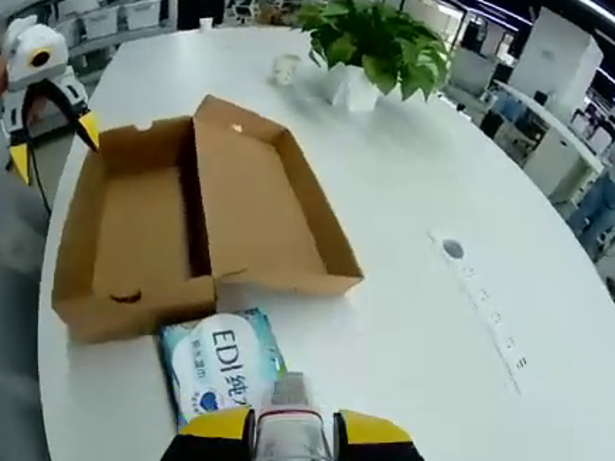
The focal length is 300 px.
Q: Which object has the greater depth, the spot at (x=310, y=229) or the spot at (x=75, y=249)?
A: The spot at (x=310, y=229).
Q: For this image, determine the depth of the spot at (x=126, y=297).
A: 20.9 centimeters.
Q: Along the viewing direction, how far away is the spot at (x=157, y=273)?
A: 31.0 centimeters.
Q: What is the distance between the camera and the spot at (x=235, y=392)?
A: 19.1 centimeters.
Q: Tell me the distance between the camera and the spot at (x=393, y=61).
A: 55.1 centimeters.
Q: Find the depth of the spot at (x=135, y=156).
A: 39.6 centimeters.
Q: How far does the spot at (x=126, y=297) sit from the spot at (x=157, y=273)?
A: 10.5 centimeters.
